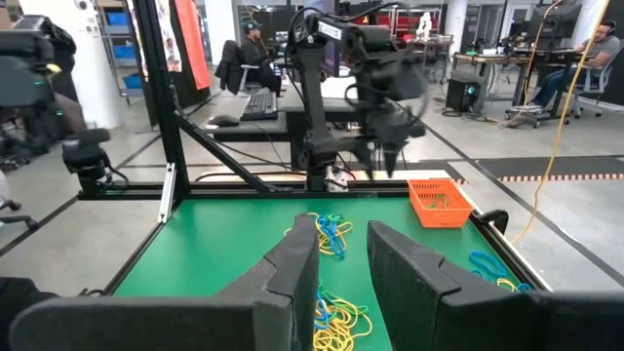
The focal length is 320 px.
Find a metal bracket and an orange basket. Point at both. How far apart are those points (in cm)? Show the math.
Metal bracket: pixel (170, 175), depth ≈ 77.7 cm
Orange basket: pixel (445, 215), depth ≈ 69.0 cm
Offset in the image plane ≈ 64.5 cm
Depth offset = 77.7 - 69.0 = 8.7 cm
Distance = √(offset in the image plane² + depth offset²) = √(64.5² + 8.7²) = 65.1 cm
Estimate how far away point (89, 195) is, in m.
0.838
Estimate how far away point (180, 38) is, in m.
3.835
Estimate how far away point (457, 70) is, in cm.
468.0
